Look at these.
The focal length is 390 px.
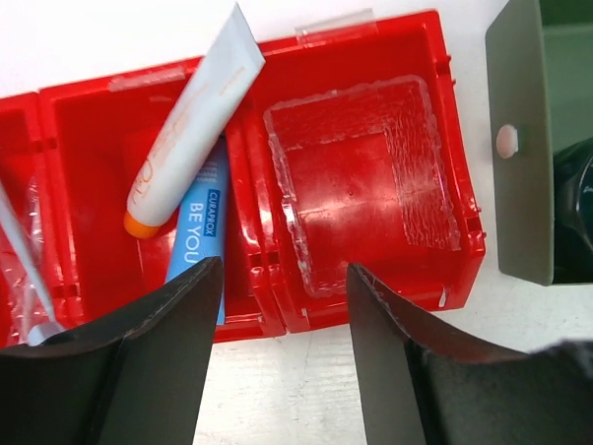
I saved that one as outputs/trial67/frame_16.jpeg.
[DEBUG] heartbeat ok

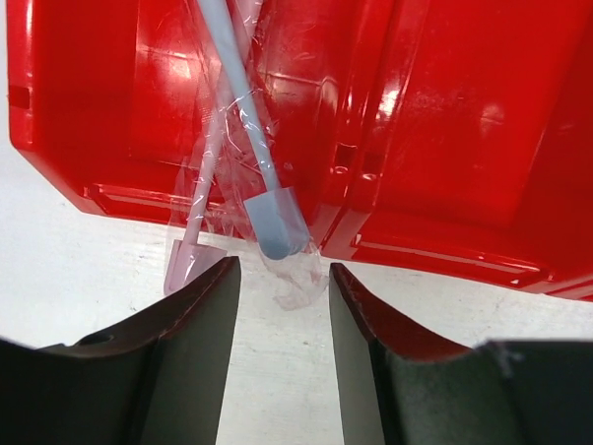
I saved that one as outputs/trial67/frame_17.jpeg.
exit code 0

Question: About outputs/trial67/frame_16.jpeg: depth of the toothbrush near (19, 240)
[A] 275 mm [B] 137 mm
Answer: [A] 275 mm

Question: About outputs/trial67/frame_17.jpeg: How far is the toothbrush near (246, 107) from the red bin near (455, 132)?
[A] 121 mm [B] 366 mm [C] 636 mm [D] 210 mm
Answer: [A] 121 mm

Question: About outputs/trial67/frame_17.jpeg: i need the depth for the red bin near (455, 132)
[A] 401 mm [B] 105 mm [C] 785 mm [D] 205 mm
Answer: [D] 205 mm

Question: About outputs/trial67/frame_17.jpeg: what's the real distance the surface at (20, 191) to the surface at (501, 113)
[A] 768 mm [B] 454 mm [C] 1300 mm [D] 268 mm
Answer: [D] 268 mm

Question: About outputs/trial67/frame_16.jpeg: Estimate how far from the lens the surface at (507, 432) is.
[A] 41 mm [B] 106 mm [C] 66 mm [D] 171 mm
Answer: [A] 41 mm

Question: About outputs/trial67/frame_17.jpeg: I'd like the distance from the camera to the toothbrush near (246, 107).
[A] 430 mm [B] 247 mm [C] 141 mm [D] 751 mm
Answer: [C] 141 mm

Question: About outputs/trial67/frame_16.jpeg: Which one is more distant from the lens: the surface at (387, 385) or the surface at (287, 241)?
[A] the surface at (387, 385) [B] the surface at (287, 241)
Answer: [B] the surface at (287, 241)

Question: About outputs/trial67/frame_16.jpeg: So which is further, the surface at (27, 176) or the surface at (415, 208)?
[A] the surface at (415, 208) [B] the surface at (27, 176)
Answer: [B] the surface at (27, 176)

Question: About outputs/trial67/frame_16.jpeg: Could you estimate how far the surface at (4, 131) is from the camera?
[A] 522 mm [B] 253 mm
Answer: [B] 253 mm

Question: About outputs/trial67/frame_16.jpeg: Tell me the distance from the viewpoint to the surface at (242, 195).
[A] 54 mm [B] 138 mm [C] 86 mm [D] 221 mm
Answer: [D] 221 mm

